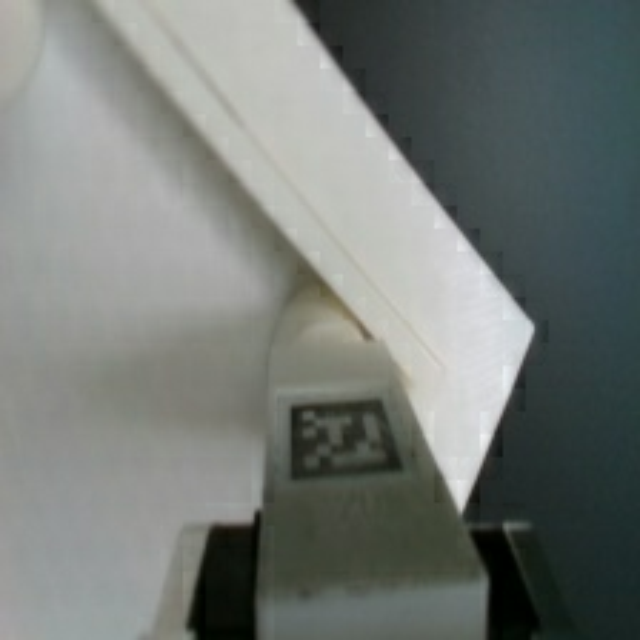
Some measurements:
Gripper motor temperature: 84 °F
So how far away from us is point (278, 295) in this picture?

14.5 cm.

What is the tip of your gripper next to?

It is right next to the edge of a long, pale piece with a thin groove along it.

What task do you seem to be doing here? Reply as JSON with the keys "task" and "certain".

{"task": "working with the gripper at the edge of a white board-like piece, possibly handling or assembling a part there", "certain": false}

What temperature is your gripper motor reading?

84 °F

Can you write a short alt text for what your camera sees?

A gripper with a square black-and-white marker reaches down to the edge of a pale, angled piece beside a dark area.

